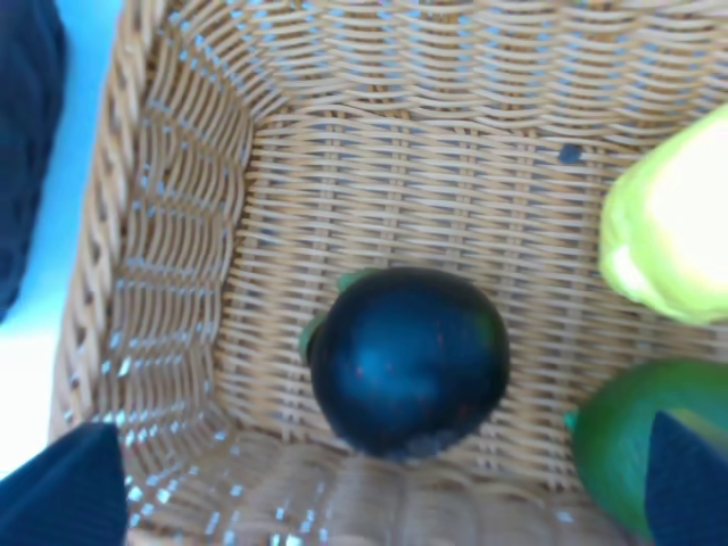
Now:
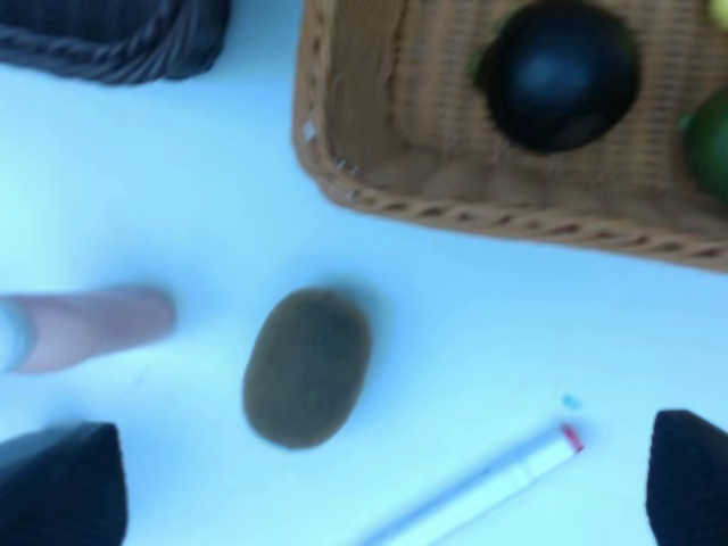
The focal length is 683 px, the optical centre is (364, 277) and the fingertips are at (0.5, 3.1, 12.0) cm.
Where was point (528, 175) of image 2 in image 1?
[384, 474]
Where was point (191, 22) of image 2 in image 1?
out of view
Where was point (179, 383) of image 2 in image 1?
out of view
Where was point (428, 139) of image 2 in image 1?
[263, 417]
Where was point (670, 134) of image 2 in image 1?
[559, 417]
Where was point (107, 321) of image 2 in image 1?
out of view
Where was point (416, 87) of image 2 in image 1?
[249, 350]
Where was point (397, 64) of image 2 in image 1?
[226, 323]
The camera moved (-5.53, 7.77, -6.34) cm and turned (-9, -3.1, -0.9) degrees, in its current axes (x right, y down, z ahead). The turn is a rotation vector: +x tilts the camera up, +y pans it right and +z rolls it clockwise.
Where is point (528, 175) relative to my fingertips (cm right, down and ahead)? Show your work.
In image 1: (384, 474)
Lens distortion: small
Without the rotation = (384, 474) rotated by (9, 3.1, 0.9) degrees = (418, 363)
Shift in y = 363 - 175 = 188 px
Pixels from centre = 363 - 277 = 86 px
Depth = (focal length * move down - pixels from centre * move ahead) / shift = (683 * 7.77 - 86 * (-6.34)) / 188 = (5306.91 - (-545.24)) / 188 = 5852.15 / 188 = 31.1 cm
Right of the camera = (x - centre x) * depth / focal length = (528 - 364) * 31.1 / 683 = 7.5 cm
Down from the camera = (y - centre y) * depth / focal length = (175 - 277) * 31.1 / 683 = -4.6 cm
From the fingertips = (right, down, depth) - fingertips = (7.5, -4.6, 31.1) - (0.5, 3.1, 12.0) = (7.0, -7.7, 19.1) cm
Between the fingers? no
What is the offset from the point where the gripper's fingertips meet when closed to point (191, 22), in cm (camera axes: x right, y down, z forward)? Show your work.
In image 1: out of view, so can't triangulate
Estimated depth: about 25.5 cm
Right of the camera = (x - centre x) * depth / focal length = (191 - 364) * 25.5 / 683 = -6.5 cm
Down from the camera = (y - centre y) * depth / focal length = (22 - 277) * 25.5 / 683 = -9.5 cm
From the fingertips = (right, down, depth) - fingertips = (-6.5, -9.5, 25.5) - (0.5, 3.1, 12.0) = (-7.0, -12.6, 13.5) cm
Between the fingers? no
